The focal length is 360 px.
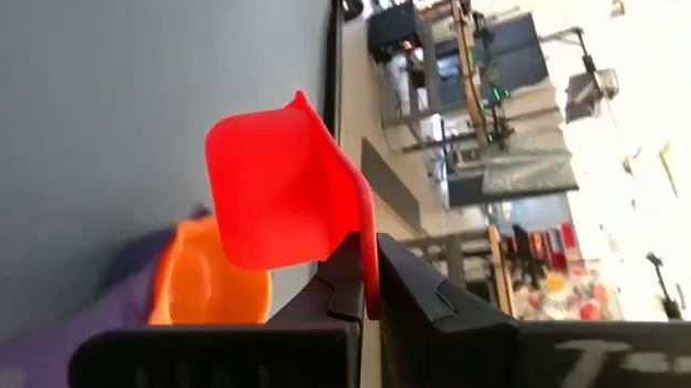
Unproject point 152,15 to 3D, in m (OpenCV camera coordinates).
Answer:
(-0.142, -0.131, 0.258)

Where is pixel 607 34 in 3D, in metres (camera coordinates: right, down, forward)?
(3.029, -1.846, 4.123)

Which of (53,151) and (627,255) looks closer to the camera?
(53,151)

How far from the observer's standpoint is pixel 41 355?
0.542 feet

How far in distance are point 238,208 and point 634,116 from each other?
5209 millimetres

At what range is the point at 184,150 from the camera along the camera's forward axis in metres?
0.26

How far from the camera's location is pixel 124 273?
0.677 feet

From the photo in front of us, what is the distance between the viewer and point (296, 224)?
13.5cm

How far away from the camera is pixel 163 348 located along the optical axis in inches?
1.33

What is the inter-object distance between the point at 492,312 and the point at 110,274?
21.3cm

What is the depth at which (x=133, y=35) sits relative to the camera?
0.24 meters

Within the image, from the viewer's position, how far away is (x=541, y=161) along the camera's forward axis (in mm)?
4634

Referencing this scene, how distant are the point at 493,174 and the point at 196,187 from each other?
200.14 inches

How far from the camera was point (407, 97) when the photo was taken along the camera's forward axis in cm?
408.4

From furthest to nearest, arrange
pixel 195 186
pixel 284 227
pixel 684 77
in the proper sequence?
1. pixel 684 77
2. pixel 195 186
3. pixel 284 227

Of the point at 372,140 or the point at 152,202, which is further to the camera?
the point at 372,140

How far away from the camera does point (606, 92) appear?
158.95 inches

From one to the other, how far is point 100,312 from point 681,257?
5184mm

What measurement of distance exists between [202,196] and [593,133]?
5.04 metres

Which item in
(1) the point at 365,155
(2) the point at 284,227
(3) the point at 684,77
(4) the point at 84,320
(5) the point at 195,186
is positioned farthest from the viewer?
(3) the point at 684,77

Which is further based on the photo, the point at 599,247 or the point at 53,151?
the point at 599,247

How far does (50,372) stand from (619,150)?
5.18m

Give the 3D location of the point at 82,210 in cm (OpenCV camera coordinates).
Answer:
(-14.6, 0.9, 19.3)
